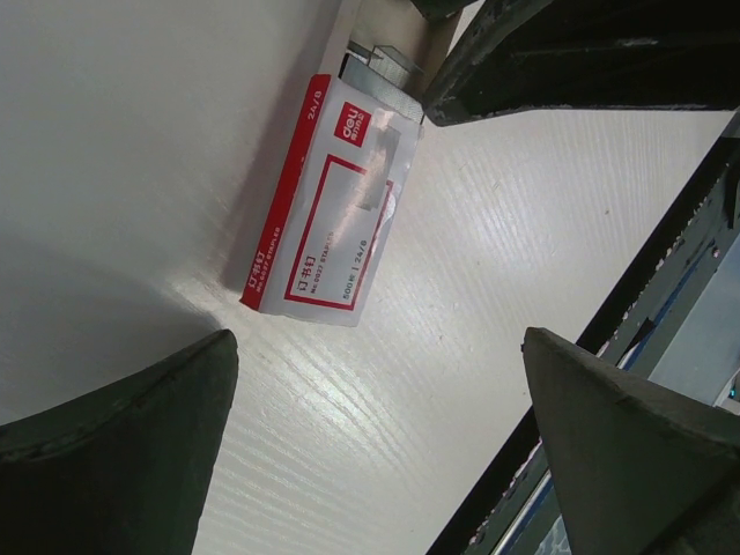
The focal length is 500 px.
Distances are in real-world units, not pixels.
How far off is point (261,467) from point (293,209)?
Answer: ~0.097 m
i need the depth for point (679,205)
Answer: ~0.380 m
Which is at a greater distance from the camera, point (637,223) or point (285,402)?
Answer: point (637,223)
Which has more distance from the camera: point (364,79) or point (261,467)?
Answer: point (261,467)
How far would I have to move to get from point (285,402) to point (254,176) in a straight line?
Answer: ~0.081 m
